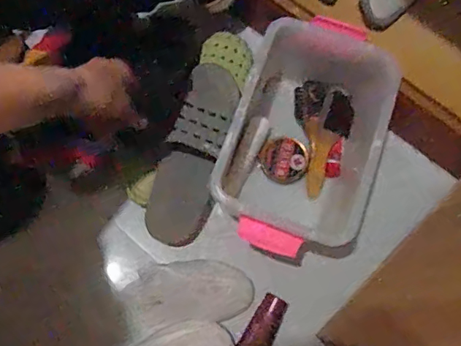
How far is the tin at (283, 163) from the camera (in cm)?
71.1
